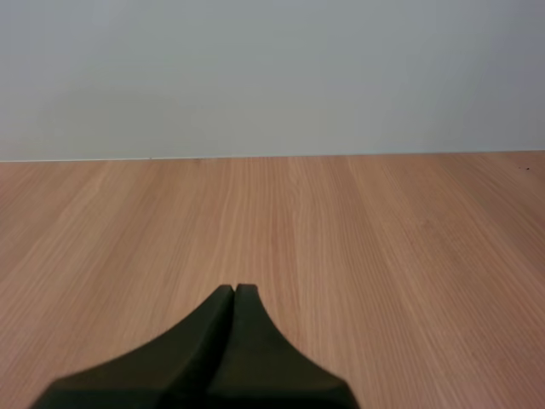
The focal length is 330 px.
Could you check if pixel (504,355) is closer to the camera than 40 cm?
Yes
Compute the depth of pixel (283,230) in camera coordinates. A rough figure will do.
Approximately 35 cm
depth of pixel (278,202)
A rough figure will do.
Approximately 39 cm
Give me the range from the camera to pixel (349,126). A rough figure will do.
Approximately 45 cm
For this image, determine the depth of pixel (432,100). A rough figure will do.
Approximately 42 cm
